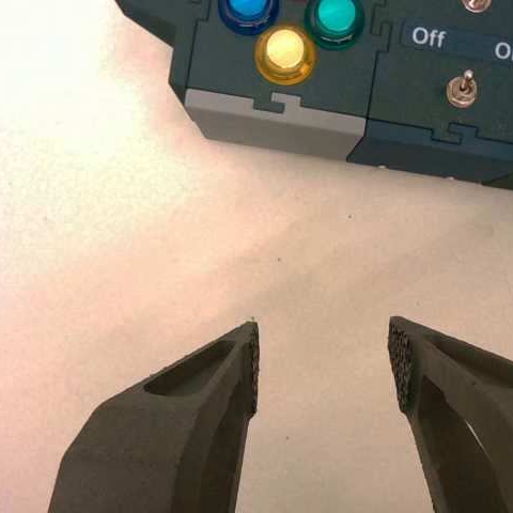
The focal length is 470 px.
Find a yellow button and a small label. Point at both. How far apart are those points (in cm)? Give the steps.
Yellow button: pixel (283, 50), depth ≈ 24.5 cm
Small label: pixel (510, 52), depth ≈ 25.8 cm
Difference across the image ≈ 12.7 cm
Depth difference = 25.8 - 24.5 = 1.3 cm
Total distance = sqrt(difference across the image^2 + depth difference^2) = sqrt(12.7^2 + 1.3^2) = 12.8 cm
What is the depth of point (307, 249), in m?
0.344
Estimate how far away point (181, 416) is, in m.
0.081
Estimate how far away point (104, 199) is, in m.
0.337
